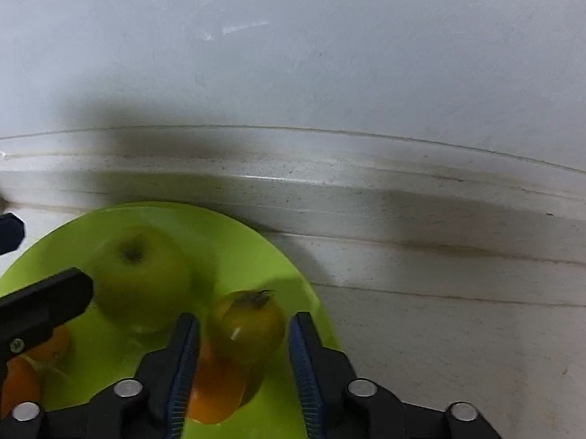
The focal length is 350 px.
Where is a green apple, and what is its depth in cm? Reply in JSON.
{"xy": [140, 272], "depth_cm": 14.4}
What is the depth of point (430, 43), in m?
0.102
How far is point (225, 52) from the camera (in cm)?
12.8
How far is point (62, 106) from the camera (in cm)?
17.0
